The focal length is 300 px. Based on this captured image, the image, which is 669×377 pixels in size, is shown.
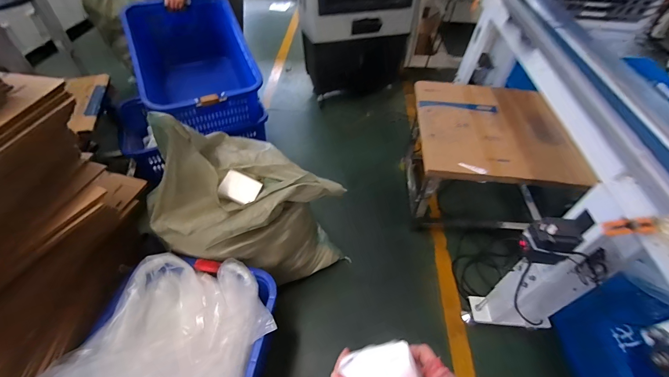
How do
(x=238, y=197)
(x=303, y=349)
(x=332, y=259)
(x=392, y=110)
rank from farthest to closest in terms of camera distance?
(x=392, y=110) > (x=332, y=259) > (x=303, y=349) > (x=238, y=197)

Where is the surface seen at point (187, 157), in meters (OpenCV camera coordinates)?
(-0.426, -0.090, 0.878)

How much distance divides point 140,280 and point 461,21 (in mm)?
2556

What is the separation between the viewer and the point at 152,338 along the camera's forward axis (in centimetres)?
94.9

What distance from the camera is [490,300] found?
1251 millimetres

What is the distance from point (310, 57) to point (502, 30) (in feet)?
4.270

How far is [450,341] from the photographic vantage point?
1.257m

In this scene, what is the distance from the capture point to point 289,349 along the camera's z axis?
1.246m

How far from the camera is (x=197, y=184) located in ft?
3.081

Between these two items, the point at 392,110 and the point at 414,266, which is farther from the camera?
the point at 392,110

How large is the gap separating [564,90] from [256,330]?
1159 mm

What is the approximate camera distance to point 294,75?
2508 mm

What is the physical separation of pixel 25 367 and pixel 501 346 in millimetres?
1581

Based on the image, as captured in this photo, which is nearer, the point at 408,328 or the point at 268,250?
the point at 268,250

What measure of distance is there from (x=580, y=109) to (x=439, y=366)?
2.786 feet

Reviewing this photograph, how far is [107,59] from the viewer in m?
1.934

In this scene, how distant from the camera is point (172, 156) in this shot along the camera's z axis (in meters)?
0.848

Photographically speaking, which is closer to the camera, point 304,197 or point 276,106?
point 304,197

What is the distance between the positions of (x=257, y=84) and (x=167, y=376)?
1140 mm

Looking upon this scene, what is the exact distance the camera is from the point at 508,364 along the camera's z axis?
120.3 centimetres

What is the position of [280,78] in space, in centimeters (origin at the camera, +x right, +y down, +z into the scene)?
(-45.3, -91.8, 252.3)

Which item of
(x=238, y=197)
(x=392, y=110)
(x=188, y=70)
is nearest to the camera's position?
(x=238, y=197)

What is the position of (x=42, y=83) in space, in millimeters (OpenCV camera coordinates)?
(-691, -249, 716)
